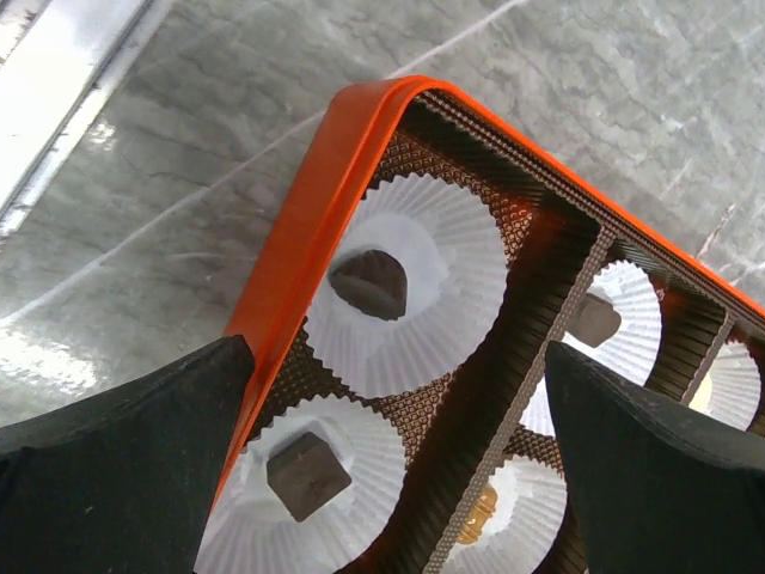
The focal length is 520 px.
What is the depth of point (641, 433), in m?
0.085
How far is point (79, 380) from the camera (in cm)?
17.8
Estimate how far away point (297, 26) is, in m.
0.176
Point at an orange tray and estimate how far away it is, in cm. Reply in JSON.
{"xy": [549, 212], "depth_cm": 20.8}
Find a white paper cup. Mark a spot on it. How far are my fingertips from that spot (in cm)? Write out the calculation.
Where the fingertips would meet: at (394, 351), depth ~ 14.9 cm
White paper cup: at (422, 220), depth ~ 19.9 cm
Ahead = object depth - fingertip depth = 19.9 - 14.9 = 5.0 cm
Right of the fingertips ~ 0.9 cm
Down from the fingertips ~ -4.4 cm
Distance = sqrt(ahead**2 + right**2 + down**2) = sqrt(5.0**2 + 0.9**2 + (-4.4)**2) = 6.7 cm
